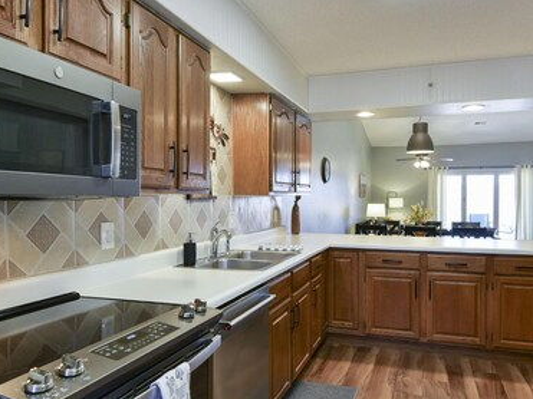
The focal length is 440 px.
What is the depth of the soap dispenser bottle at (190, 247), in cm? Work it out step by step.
Edge pixels: (189, 232), (189, 267)
Actual size: about 19.6 cm
Size in pixels = 267 - 232 = 35 px
Depth = focal length * actual size / size in pixels = 440 * 19.6 / 35 = 246.4 cm
